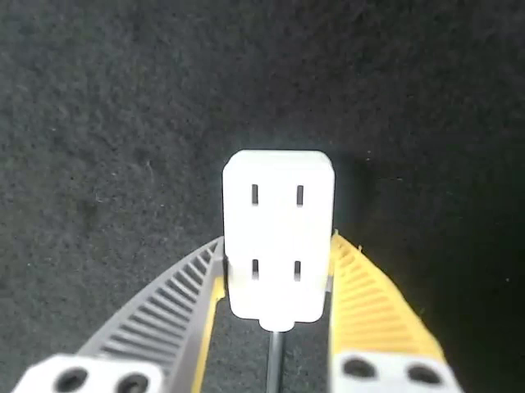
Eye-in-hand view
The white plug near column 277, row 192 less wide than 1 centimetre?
Nope
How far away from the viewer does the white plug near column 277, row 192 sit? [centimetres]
Approx. 10.4 centimetres
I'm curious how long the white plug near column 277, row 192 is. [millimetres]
Approx. 56 millimetres
